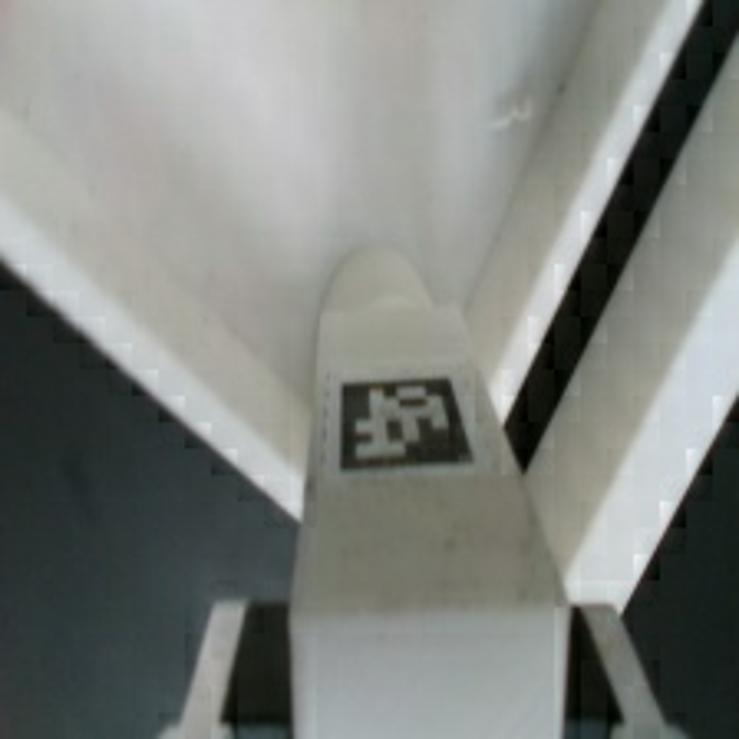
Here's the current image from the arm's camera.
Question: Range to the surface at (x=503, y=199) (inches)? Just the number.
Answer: 5.8

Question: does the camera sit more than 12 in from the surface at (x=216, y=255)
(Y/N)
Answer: N

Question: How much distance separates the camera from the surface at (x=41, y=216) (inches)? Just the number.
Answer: 4.5

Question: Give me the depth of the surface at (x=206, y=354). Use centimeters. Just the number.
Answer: 13.1

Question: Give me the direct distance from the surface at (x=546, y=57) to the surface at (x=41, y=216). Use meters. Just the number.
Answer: 0.125

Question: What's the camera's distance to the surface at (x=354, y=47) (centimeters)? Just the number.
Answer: 13.3

